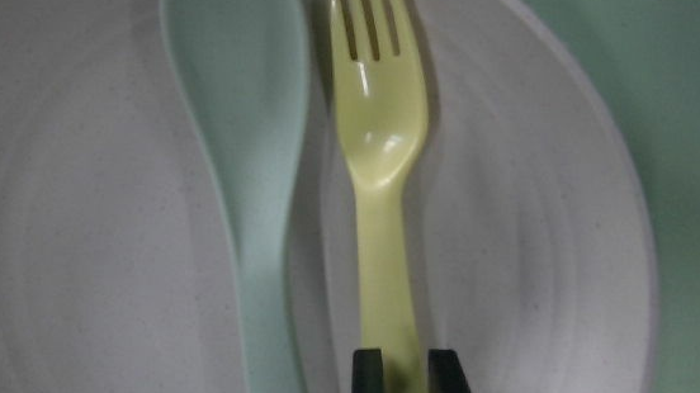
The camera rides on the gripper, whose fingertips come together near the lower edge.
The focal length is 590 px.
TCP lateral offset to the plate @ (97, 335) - left: 90 millimetres
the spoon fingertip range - 111 millimetres
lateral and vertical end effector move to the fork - left: 7 millimetres, up: 77 millimetres
